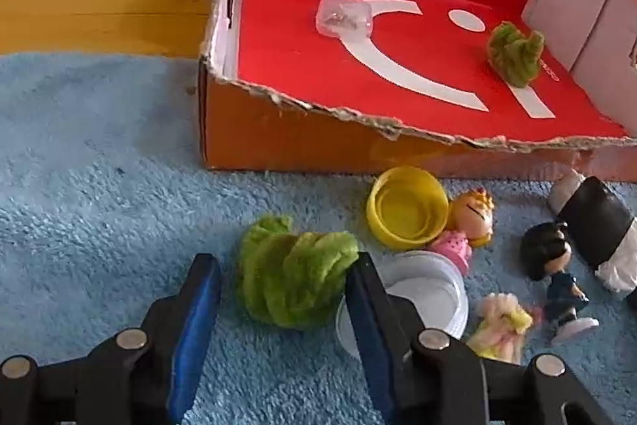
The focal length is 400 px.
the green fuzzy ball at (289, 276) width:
3.1 centimetres
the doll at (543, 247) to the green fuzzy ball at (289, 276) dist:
10.5 centimetres
